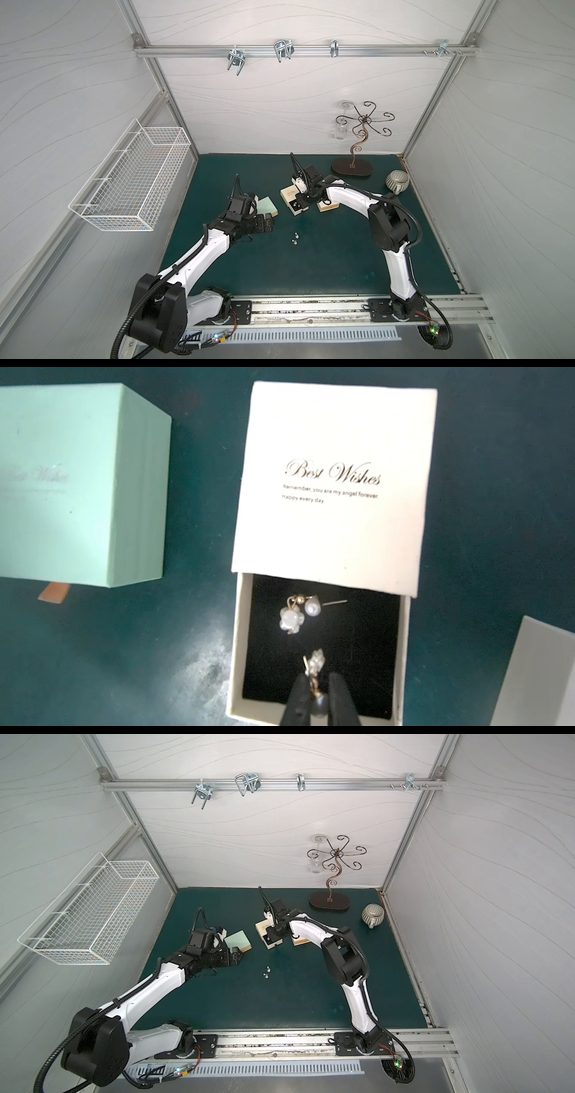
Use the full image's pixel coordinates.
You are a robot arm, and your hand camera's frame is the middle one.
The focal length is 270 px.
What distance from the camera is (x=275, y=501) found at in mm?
122

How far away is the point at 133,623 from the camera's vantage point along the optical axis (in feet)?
0.59

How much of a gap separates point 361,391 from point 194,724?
193 mm

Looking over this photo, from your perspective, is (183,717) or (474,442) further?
(183,717)

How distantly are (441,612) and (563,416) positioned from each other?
11.5cm

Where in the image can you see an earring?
(315, 662)

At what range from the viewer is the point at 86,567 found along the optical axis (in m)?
0.14

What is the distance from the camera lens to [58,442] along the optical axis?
5.87 inches

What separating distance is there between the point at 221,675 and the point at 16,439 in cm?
16.3

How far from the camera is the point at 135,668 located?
0.584 ft

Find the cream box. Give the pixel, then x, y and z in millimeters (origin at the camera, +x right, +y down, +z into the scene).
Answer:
(333,478), at (21, -28, 118)

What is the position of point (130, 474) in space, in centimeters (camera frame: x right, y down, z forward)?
(-8.1, -3.6, 14.8)

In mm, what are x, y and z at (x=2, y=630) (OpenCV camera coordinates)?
(-192, 53, 201)

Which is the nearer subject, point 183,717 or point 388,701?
point 388,701

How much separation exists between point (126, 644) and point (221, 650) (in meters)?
0.06

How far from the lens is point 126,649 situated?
180 mm

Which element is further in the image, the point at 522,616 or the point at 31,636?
the point at 31,636

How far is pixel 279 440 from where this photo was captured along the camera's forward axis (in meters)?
0.12

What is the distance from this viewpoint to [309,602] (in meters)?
0.13
